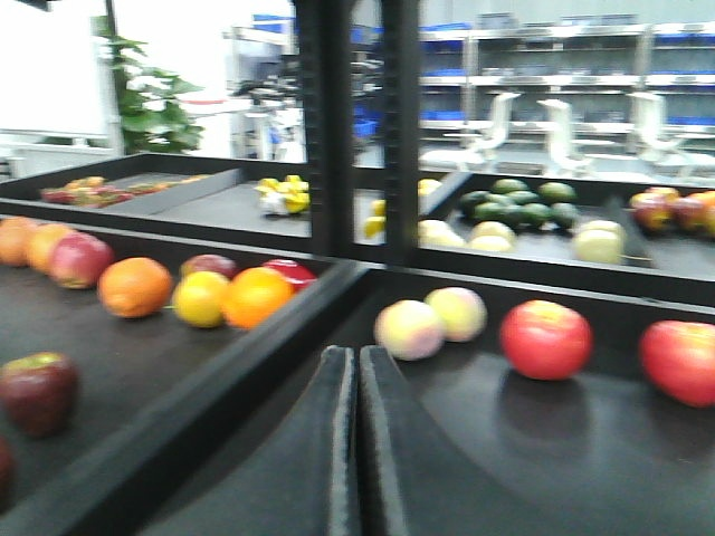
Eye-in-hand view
I'm curious how wide the yellow fruit near (202, 299) is. I need it in inches. Answer in JSON.
Answer: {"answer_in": 2.7}
Next, the distance between the yellow fruit near (202, 299) and the upright post near (329, 123). I need it in inches. Answer in JSON.
Answer: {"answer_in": 13.0}
What distance is the darker red apple near (37, 391) from the camera at (inches)? Answer in JSON.
Answer: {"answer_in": 21.4}
